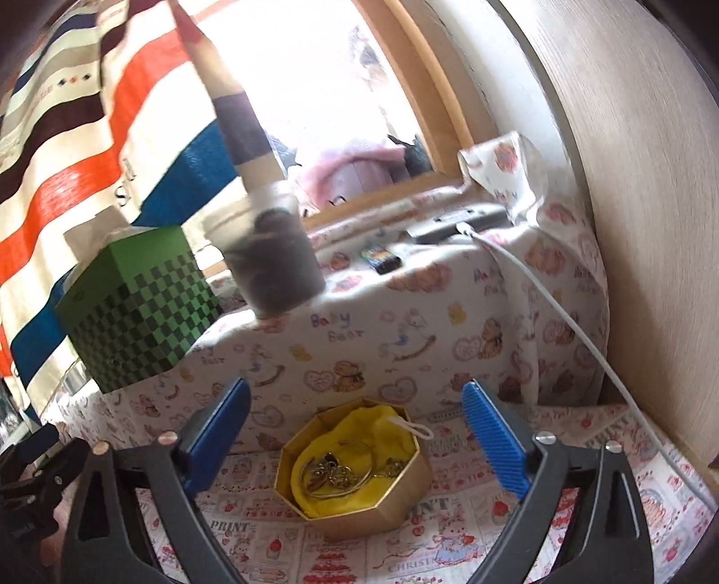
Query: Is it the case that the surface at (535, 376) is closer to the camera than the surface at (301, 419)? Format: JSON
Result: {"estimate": true}
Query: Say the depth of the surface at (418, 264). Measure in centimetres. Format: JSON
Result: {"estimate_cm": 20.3}
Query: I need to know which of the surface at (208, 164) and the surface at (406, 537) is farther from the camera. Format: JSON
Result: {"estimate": "surface at (208, 164)"}
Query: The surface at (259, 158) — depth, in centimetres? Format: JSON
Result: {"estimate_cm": 19.9}
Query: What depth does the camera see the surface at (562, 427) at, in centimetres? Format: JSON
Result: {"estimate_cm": 17.2}
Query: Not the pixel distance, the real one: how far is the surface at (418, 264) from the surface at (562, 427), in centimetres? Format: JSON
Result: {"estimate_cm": 19.3}
